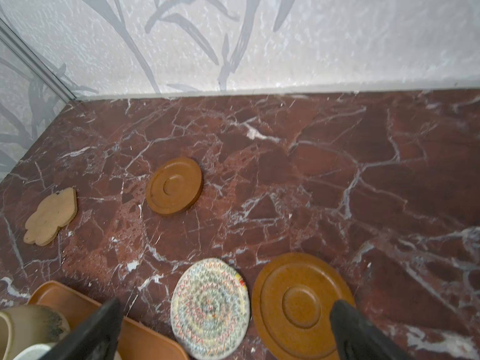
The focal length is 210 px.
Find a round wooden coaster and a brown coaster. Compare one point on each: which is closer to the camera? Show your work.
Round wooden coaster: at (173, 190), depth ~ 37.4 cm
Brown coaster: at (298, 287), depth ~ 24.6 cm
Comparison: 24.6 < 37.4
Closer: brown coaster
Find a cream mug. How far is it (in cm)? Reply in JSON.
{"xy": [16, 331], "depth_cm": 23.4}
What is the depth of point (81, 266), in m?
0.360
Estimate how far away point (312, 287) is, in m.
0.241
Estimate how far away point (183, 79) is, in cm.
53.0
